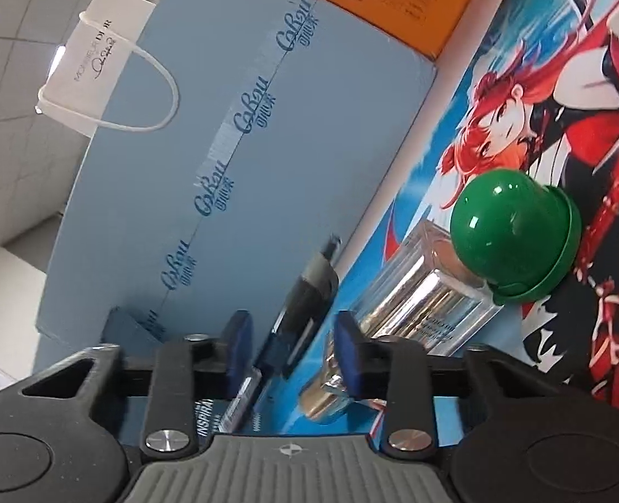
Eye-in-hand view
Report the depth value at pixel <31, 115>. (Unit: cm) It's roughly 255.9 centimetres from the lens.
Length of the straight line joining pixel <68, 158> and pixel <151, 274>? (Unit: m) Approximately 4.099 metres.
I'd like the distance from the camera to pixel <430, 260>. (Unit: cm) Close to 15.4 centimetres.
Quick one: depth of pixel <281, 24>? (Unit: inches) Pixel <281, 24> sits about 13.2 inches away.
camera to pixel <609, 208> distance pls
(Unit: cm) 11.4 centimetres or so.
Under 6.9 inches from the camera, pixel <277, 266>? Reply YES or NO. NO
